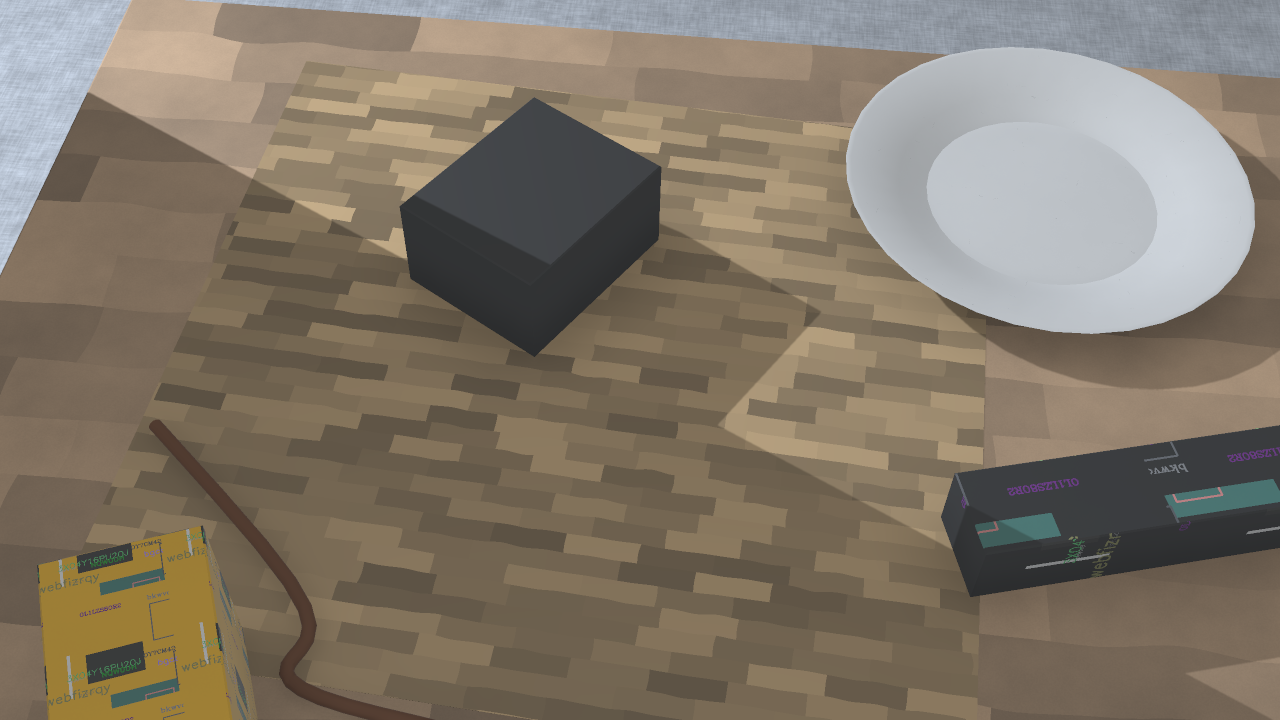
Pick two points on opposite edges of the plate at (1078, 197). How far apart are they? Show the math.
True span ≈ 23.1 cm
Edges: (849, 140), (1251, 240)
Span in pixels = √((1251 − 849)² + (240 − 140)²) = 414 px
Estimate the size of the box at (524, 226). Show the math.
True span ≈ 12.6 cm
Edges: (446, 301), (614, 142)
Span in pixels = √((614 − 446)² + (301 − 142)²) = 231 px
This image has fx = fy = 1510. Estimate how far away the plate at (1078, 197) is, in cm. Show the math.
Depth = focal length × true span ÷ span in pixels = 1510 × 23.1 ÷ 414 = 84.3 cm
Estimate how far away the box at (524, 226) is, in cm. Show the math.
Depth = focal length × true span ÷ span in pixels = 1510 × 12.6 ÷ 231 = 82.4 cm
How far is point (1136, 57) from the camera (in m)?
2.39
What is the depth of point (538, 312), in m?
0.78
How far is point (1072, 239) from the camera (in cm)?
86.0
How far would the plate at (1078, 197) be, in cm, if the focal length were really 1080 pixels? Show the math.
Depth = focal length × true span ÷ span in pixels = 1080 × 23.1 ÷ 414 = 60.3 cm
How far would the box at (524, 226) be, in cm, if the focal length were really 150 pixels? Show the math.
Depth = focal length × true span ÷ span in pixels = 150 × 12.6 ÷ 231 = 8.2 cm
